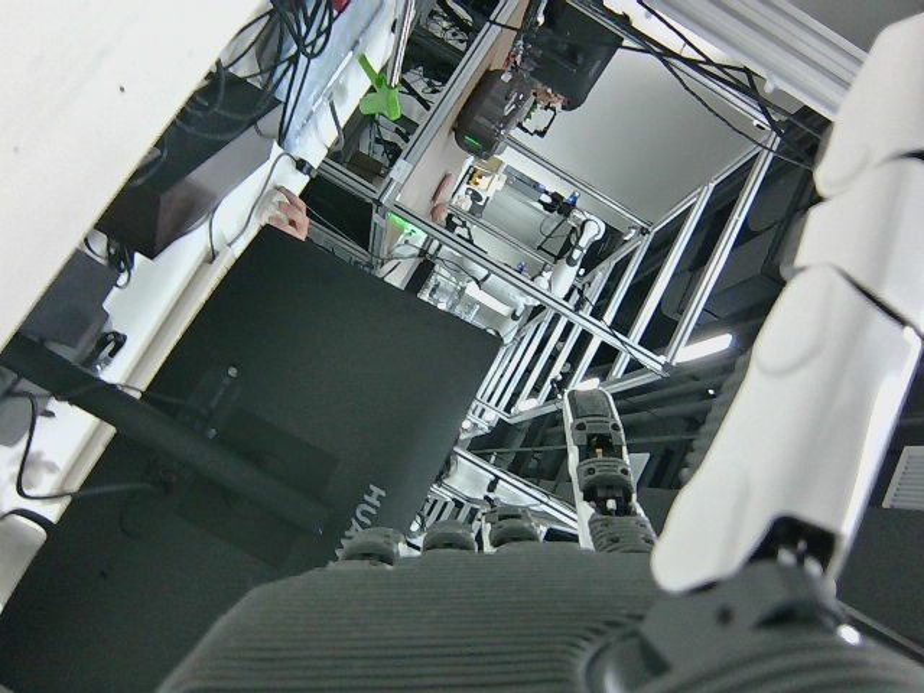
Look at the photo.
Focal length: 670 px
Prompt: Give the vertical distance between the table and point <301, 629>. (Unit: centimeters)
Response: approx. 24.4 cm

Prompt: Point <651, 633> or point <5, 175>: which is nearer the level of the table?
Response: point <5, 175>

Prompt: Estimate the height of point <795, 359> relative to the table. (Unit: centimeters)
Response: approx. 28.1 cm

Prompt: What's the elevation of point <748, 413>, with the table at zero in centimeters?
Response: approx. 28.0 cm

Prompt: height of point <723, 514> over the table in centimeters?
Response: approx. 28.1 cm

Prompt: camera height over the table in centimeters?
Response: approx. 23.6 cm

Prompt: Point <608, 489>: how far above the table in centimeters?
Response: approx. 31.3 cm

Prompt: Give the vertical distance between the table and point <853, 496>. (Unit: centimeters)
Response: approx. 29.2 cm

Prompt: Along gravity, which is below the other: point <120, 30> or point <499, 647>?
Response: point <120, 30>

